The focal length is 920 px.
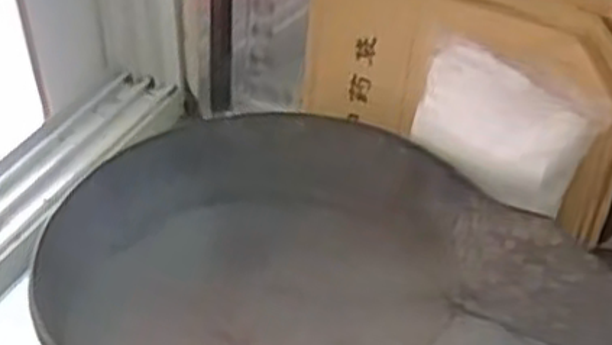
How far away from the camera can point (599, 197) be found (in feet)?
2.08

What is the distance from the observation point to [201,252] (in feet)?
2.20

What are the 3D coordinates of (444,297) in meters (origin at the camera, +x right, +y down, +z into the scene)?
(0.089, 0.081, 0.618)

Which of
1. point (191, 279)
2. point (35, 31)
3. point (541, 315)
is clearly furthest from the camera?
point (35, 31)

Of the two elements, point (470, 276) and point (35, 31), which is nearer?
point (470, 276)

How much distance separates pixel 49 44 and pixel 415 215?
0.35 meters

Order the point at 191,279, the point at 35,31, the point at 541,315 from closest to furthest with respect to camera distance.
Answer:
the point at 541,315, the point at 191,279, the point at 35,31

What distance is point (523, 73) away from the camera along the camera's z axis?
0.59 meters

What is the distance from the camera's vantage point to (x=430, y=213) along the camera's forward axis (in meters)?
0.63

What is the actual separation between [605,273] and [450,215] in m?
0.10

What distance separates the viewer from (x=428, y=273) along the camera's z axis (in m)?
0.63

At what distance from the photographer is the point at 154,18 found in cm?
80.5

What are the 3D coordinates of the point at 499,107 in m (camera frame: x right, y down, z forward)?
(0.119, -0.040, 0.591)

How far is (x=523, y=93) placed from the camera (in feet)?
1.93

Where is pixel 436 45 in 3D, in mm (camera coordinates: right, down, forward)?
(87, -86, 639)

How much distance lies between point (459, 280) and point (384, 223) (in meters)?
0.08

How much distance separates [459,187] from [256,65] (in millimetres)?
246

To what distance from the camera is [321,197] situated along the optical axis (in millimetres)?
688

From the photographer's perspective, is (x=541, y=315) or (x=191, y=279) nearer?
(x=541, y=315)

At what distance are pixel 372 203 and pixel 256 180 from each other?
0.297 ft

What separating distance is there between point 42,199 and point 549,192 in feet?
1.22

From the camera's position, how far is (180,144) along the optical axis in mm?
678

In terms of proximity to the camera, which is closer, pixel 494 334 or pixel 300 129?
pixel 494 334
